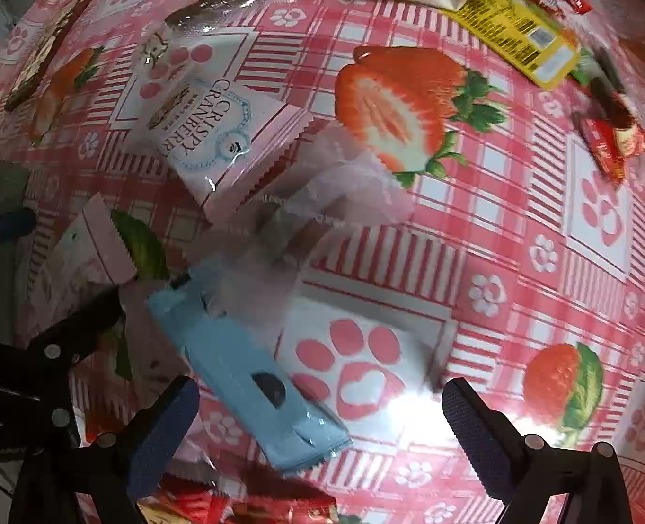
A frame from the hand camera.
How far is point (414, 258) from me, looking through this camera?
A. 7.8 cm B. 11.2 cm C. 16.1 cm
B
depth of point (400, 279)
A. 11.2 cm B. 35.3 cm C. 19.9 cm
A
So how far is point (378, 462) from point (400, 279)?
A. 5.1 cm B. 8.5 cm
B
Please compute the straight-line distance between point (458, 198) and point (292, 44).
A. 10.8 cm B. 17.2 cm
A
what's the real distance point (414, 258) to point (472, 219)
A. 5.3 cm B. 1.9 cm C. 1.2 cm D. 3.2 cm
D
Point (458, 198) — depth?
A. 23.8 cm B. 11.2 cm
B
